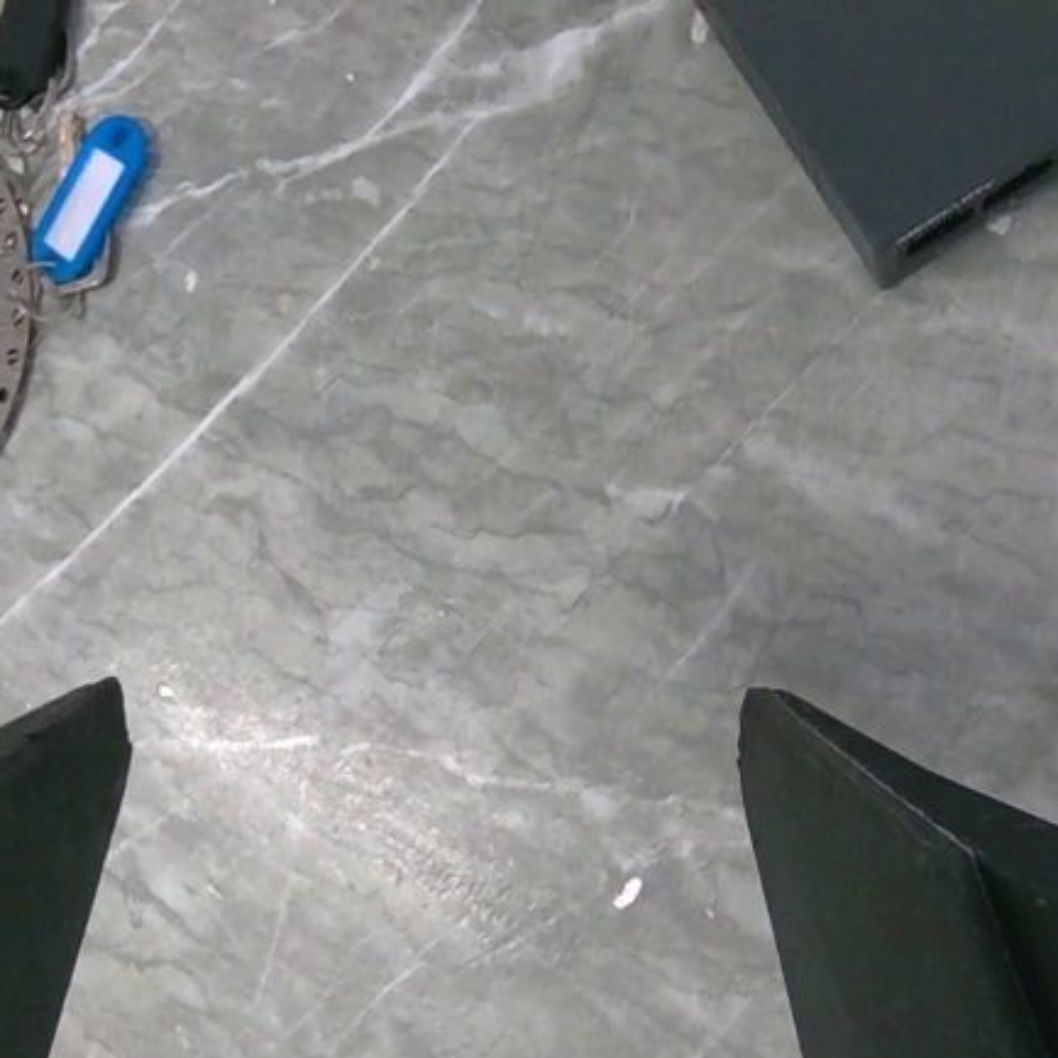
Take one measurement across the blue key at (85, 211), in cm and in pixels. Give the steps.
Real size ≈ 4.8 cm
Endpoints: (51, 277), (133, 119)
Size in the image = √((133 - 51)² + (277 - 119)²) = 178 px
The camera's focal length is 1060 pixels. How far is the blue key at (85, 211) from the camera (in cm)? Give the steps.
Depth = focal length × real size / size in the image = 1060 × 4.8 / 178 = 28.6 cm
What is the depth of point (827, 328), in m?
0.215
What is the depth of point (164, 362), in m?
0.282
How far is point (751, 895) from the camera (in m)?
0.217
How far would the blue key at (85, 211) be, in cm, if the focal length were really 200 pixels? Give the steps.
Depth = focal length × real size / size in the image = 200 × 4.8 / 178 = 5.4 cm
